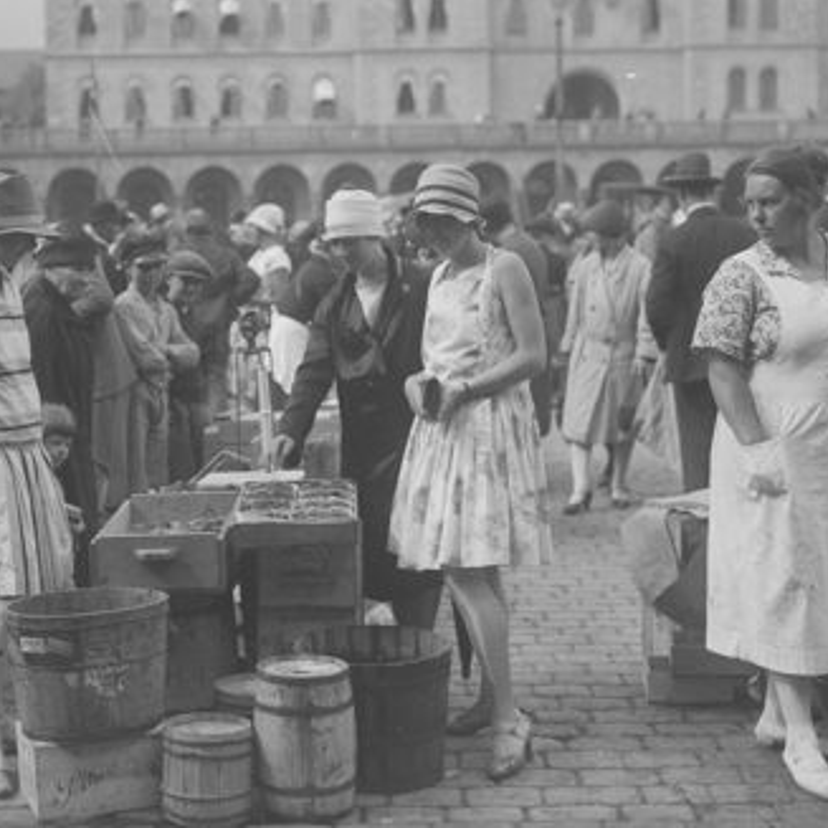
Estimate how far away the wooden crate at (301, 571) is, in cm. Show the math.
Opposite edges: (257, 578), (360, 575)
Actual size ≈ 35.6 cm
Apparent size = √((360 - 257)² + (578 - 575)²) = 103 px
Focal length ≈ 1580 px
Distance from the camera = focal length · actual size / apparent size = 1580 · 35.6 / 103 = 546.1 cm
